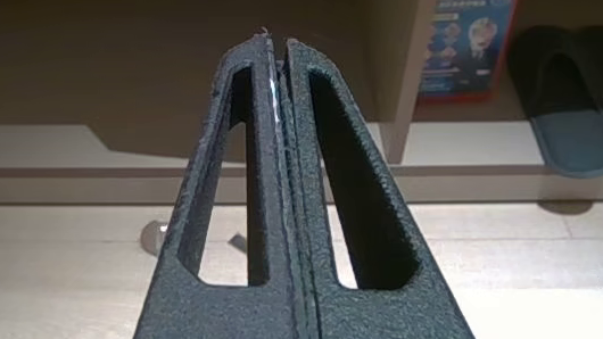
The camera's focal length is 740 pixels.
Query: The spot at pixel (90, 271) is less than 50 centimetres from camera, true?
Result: no
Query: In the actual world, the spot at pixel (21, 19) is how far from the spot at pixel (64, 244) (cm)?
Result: 36.4 centimetres
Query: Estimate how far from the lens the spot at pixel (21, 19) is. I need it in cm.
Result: 104.9 centimetres
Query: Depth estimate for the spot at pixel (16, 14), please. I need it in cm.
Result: 105.6 centimetres
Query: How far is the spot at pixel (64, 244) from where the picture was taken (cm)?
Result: 90.3 centimetres
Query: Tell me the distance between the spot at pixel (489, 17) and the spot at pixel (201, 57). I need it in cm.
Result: 37.7 centimetres
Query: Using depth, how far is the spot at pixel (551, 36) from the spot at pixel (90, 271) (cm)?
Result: 69.1 centimetres
